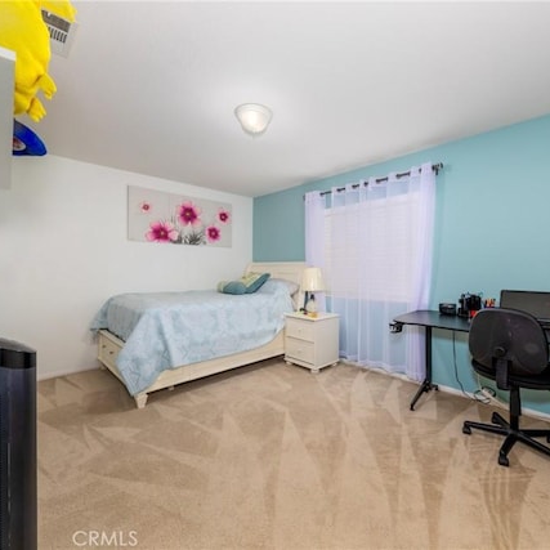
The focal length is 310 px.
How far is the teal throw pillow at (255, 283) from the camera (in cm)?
387.6
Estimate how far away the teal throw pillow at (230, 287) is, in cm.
381.2
